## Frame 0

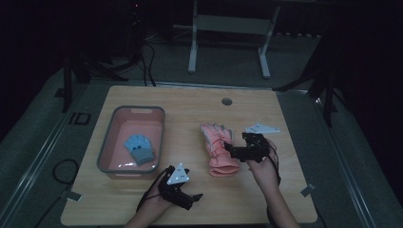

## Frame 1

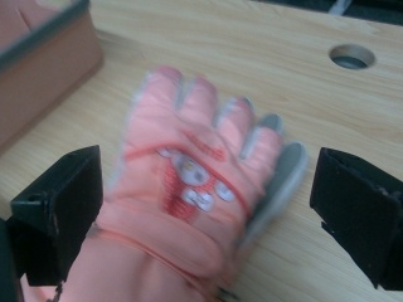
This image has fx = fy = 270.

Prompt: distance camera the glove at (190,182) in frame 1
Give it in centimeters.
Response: The glove at (190,182) in frame 1 has a depth from the camera of 15.9cm.

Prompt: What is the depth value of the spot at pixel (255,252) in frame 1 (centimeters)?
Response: In camera coordinates, the spot at pixel (255,252) in frame 1 has a depth of 20.9cm.

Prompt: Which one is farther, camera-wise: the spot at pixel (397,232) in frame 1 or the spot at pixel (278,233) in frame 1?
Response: As for the spot at pixel (397,232) in frame 1 and the spot at pixel (278,233) in frame 1, the farther away is the spot at pixel (278,233) in frame 1.

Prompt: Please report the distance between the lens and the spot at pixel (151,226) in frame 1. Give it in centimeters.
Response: Looking through the camera, the spot at pixel (151,226) in frame 1 is about 13.5cm away.

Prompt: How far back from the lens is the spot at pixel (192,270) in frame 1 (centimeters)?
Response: The spot at pixel (192,270) in frame 1 lies at roughly 13.1cm from the camera.

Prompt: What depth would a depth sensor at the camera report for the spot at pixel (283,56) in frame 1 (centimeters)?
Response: The spot at pixel (283,56) in frame 1 has a depth from the camera of 34.4cm.

